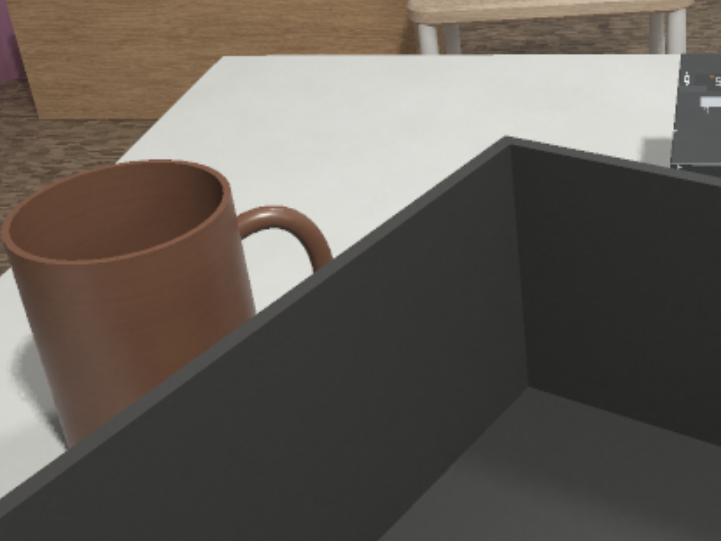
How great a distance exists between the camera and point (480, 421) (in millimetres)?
504

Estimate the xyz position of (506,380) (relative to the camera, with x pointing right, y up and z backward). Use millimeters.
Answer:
(62, -47, -514)

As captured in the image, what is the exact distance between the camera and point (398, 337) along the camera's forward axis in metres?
0.442

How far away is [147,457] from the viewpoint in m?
0.355

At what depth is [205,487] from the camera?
1.239 feet

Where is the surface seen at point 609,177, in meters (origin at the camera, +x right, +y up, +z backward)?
(0.093, 0.035, -0.450)

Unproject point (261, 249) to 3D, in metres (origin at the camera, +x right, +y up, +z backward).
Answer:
(-0.053, 0.012, -0.679)

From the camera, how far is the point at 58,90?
282.5 centimetres

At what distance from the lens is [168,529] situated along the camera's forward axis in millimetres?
369

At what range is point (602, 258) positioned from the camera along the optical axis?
1.544 ft

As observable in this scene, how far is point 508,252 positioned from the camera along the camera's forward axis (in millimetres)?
491

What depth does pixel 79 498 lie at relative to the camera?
0.339 m
